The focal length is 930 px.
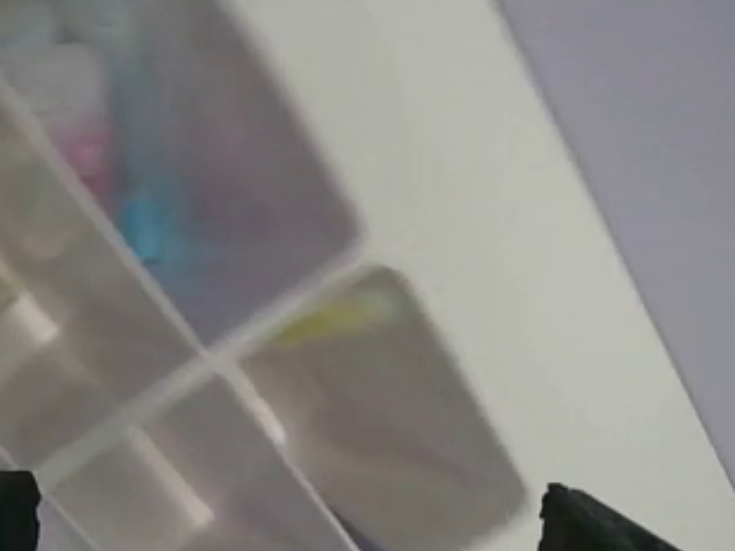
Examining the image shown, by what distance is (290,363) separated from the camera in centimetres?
33.6

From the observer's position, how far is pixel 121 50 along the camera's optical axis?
9.11 inches

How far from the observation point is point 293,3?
1.250 ft

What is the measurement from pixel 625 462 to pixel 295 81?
27.4 cm

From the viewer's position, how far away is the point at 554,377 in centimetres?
46.9

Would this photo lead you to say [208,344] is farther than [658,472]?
No

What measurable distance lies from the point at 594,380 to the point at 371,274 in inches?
11.04

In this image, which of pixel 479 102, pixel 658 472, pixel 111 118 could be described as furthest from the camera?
pixel 658 472

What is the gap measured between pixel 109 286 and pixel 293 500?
7.8cm

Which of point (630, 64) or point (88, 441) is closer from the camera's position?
point (88, 441)

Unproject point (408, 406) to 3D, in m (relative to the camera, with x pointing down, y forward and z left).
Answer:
(0.040, 0.278, -0.012)

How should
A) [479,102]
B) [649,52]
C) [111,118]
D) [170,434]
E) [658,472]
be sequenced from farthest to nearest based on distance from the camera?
[658,472] > [479,102] > [649,52] > [170,434] > [111,118]

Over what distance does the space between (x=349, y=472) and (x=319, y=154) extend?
0.14 meters

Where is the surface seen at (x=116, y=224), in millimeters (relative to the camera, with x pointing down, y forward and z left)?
(-15, 284, 77)

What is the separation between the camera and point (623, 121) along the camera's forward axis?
17.43 inches

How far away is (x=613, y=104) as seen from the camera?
440 millimetres

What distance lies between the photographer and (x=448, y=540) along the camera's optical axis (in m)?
0.27

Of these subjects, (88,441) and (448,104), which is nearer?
(88,441)

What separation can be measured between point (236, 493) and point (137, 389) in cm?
6.4

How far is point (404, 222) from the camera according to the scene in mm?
412

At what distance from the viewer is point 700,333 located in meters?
0.50

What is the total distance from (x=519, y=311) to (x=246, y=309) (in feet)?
0.79

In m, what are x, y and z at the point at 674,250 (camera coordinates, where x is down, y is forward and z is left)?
(-0.011, 0.473, -0.152)
